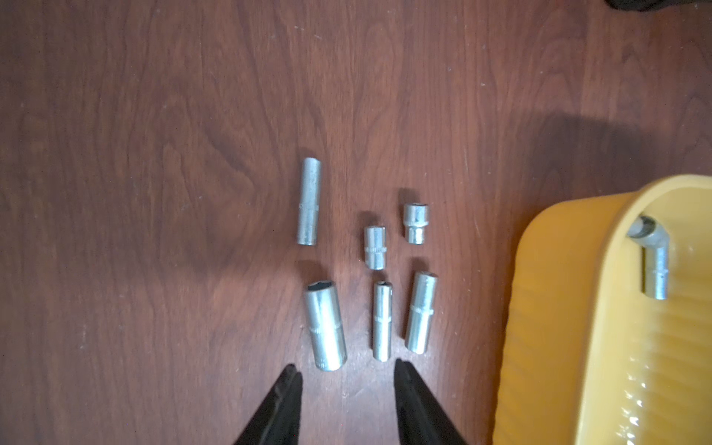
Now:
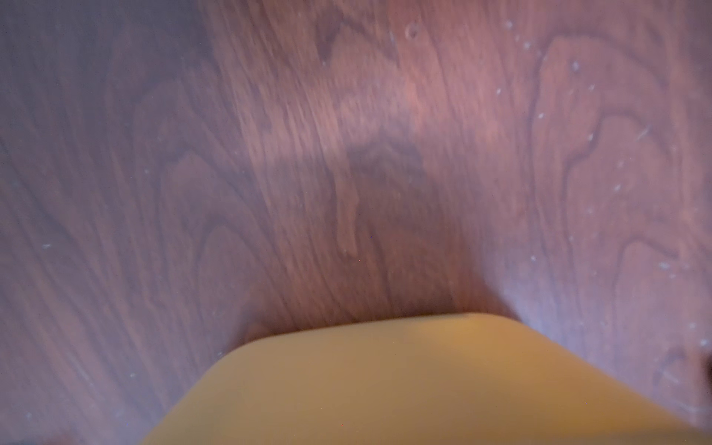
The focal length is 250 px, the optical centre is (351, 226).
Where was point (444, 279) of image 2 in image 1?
[634, 181]
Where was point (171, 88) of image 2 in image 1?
[565, 42]
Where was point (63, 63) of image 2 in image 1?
[528, 7]
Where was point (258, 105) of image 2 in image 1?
[593, 68]
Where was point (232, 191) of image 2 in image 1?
[570, 99]
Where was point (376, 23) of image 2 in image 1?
[643, 59]
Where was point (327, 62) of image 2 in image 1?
[622, 64]
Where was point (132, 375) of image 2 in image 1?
[489, 173]
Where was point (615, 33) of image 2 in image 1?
[710, 105]
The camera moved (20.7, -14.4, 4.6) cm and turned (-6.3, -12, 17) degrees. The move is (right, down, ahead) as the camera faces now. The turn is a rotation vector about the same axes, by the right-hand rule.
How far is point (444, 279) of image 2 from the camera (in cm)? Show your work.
Match in image 1: (634, 181)
Lens distortion: small
Without the rotation = (634, 181) rotated by (6.3, 12, -17) degrees = (772, 6)
Disparity in x = 772 - 444 = 328 px
Pixels from centre = 772 - 351 = 421 px
Depth = (focal length * move right - pixels from centre * move ahead) / disparity = (250 * 20.7 - 421 * 4.6) / 328 = (5175 - 1936.6) / 328 = 3238.4 / 328 = 9.9 cm
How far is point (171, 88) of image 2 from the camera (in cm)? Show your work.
Match in image 1: (565, 42)
Lens distortion: small, but non-square pixels can throw off triangulation
Estimated depth: about 8.8 cm
